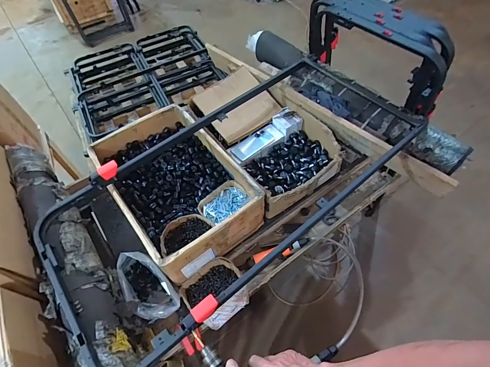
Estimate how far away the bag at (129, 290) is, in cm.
82.4
